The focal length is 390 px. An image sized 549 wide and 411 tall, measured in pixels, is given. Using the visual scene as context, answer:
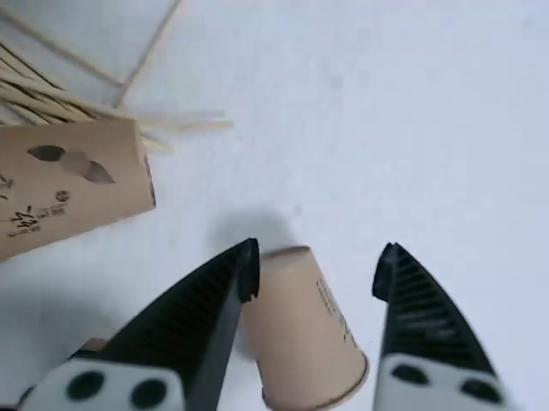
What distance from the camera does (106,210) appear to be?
20.2cm

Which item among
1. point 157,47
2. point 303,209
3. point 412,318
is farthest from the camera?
point 303,209

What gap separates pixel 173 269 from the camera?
0.26 meters

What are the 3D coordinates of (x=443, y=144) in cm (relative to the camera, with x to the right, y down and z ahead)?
(12.5, -4.0, 28.3)

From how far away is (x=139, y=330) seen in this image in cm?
9.1

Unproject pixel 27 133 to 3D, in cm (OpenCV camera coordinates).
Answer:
(-11.3, -3.1, 18.3)

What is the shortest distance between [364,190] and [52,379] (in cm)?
23.5

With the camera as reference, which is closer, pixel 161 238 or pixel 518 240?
pixel 161 238

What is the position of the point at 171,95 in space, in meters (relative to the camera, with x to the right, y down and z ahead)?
(-0.062, -0.066, 0.246)

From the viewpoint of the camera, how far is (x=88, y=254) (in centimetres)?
25.3

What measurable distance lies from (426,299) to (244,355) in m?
0.21

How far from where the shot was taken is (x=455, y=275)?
30.1cm

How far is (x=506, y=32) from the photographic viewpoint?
27.8cm

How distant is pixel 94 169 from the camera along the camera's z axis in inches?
7.46

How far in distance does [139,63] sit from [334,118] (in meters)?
0.13

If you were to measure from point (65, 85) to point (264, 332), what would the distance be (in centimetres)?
18.8

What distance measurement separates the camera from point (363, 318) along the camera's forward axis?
0.963ft

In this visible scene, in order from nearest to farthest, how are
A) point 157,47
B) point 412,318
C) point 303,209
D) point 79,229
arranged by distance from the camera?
point 412,318 < point 79,229 < point 157,47 < point 303,209

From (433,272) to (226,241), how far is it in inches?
6.27

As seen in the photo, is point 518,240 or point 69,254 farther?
point 518,240

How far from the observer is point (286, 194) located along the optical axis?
0.27 meters

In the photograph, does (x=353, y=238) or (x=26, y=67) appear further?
(x=353, y=238)

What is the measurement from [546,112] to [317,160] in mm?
181
